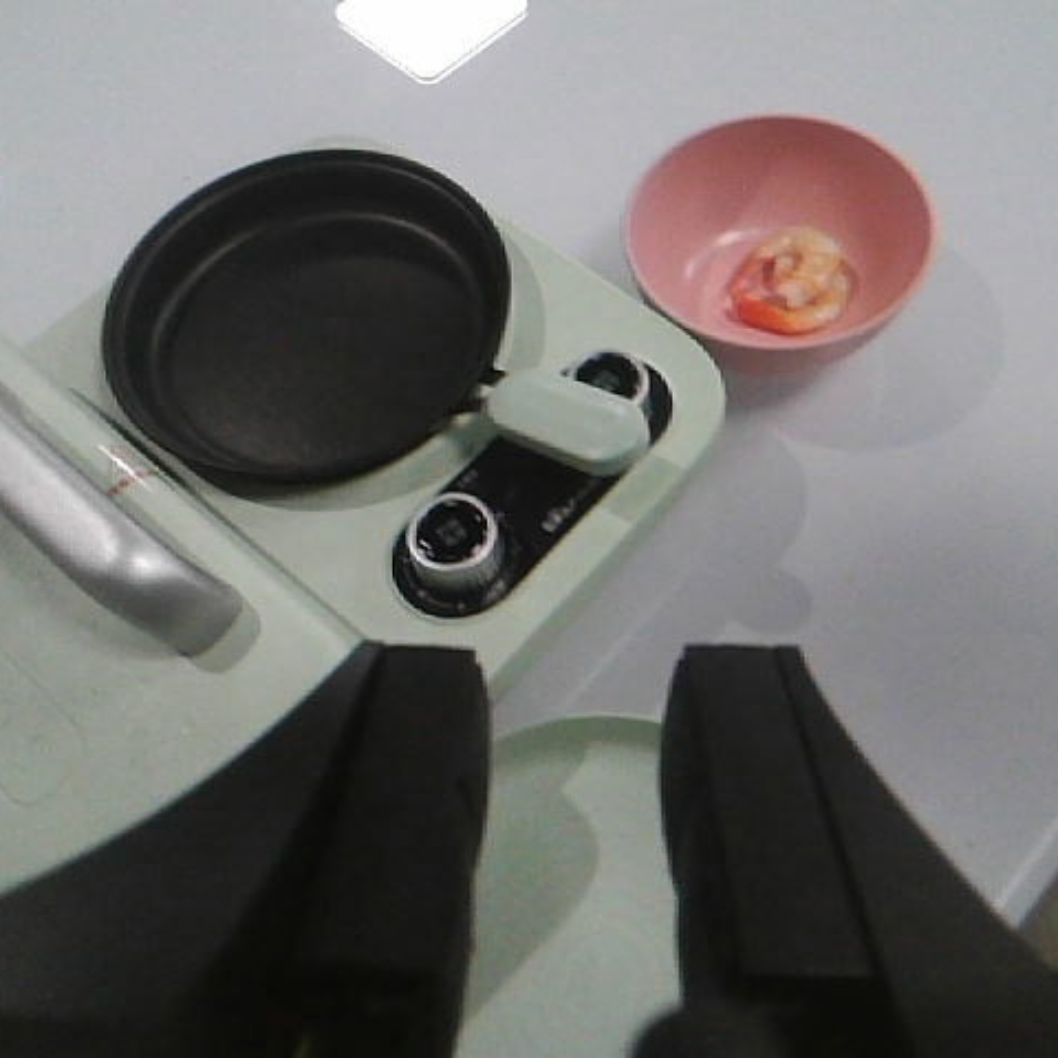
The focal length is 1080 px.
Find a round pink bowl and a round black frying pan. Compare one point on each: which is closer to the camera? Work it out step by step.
Round pink bowl: pixel (748, 177), depth: about 52.4 cm
Round black frying pan: pixel (303, 320), depth: about 46.5 cm
Depths: 46.5 < 52.4
Closer: round black frying pan
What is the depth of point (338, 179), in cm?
48.5
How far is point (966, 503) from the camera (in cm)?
46.9
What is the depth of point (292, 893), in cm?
7.7
